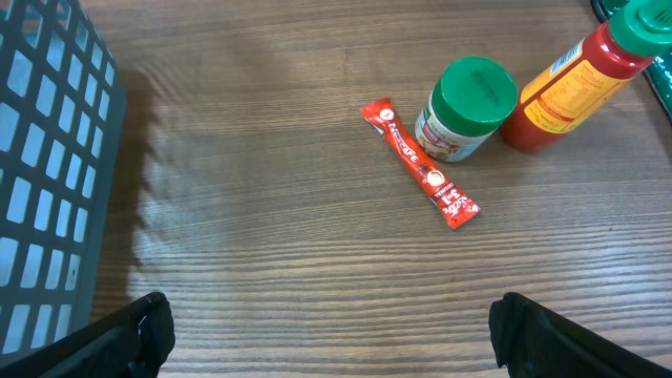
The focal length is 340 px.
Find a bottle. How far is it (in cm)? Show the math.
Location: (563, 96)
Endpoints: (570, 49), (610, 97)
Apparent size = sqrt((610 - 570)^2 + (97 - 49)^2) = 62 px
Physical size: about 4.8 cm
Depth = focal length * physical size / apparent size = 340 * 4.8 / 62 = 26.3 cm
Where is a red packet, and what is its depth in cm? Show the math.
Location: (458, 208)
Endpoints: (374, 102), (467, 220)
Apparent size = sqrt((467 - 374)^2 + (220 - 102)^2) = 150 px
Physical size: about 15.4 cm
Depth = focal length * physical size / apparent size = 340 * 15.4 / 150 = 34.9 cm
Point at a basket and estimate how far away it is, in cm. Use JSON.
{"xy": [61, 88], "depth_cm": 24.1}
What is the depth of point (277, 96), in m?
0.37
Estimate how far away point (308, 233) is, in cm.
32.5
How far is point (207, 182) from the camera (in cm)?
33.8
